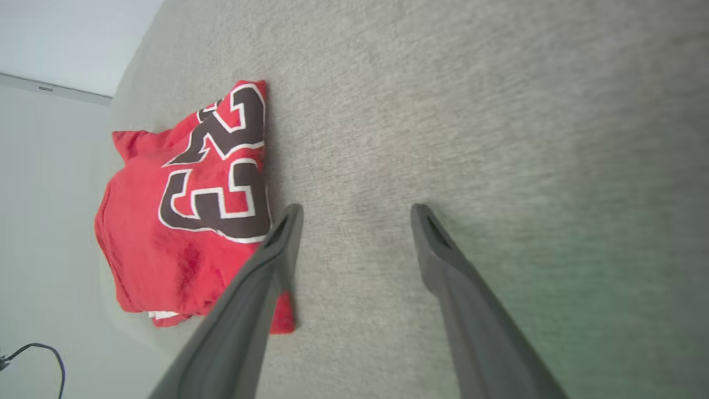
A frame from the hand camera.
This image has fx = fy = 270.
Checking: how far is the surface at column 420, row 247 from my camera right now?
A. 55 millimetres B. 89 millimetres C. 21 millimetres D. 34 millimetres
B
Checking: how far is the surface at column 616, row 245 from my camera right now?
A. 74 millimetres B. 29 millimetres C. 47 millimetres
A
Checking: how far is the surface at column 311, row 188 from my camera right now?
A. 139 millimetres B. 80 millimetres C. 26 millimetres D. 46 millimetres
A
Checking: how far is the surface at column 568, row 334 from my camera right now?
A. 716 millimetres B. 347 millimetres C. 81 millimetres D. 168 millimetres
C
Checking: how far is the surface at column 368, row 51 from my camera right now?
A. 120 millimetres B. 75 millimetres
A
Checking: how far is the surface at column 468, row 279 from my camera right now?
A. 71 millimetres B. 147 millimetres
A
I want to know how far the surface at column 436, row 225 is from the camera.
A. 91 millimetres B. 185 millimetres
A
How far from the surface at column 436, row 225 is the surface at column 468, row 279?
23 millimetres
